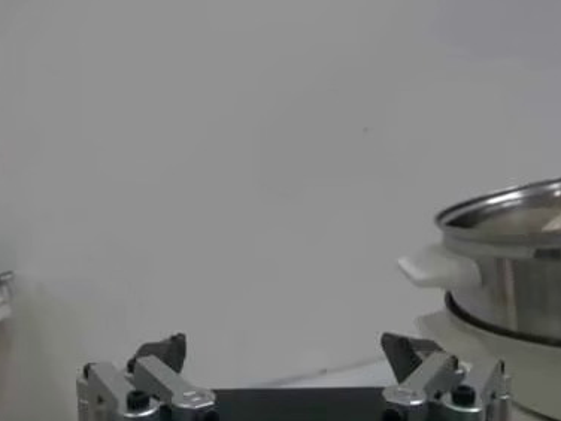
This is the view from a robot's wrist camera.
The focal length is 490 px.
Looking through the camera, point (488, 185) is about 713 mm away.
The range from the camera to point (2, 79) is 644 mm.
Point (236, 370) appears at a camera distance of 698 mm.
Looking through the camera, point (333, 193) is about 692 mm away.
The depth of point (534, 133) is 712 mm.
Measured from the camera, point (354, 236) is 699 mm away.
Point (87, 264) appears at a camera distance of 668 mm.
